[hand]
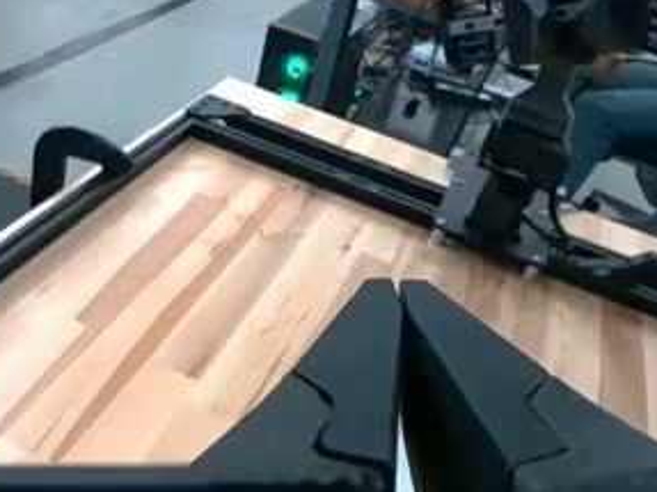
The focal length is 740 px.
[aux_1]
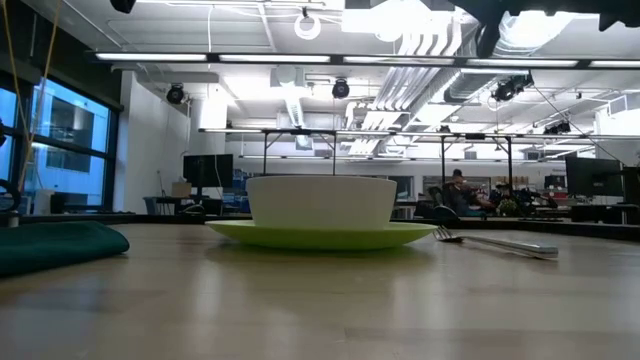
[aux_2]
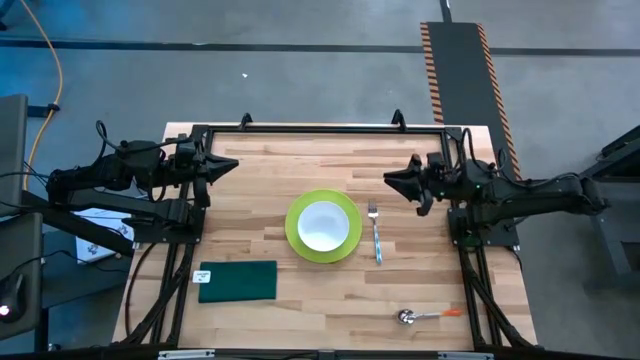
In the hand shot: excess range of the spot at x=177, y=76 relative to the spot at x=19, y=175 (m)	0.822
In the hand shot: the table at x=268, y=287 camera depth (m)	0.696
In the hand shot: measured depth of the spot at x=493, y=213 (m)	0.812
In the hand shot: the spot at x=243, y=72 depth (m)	3.266
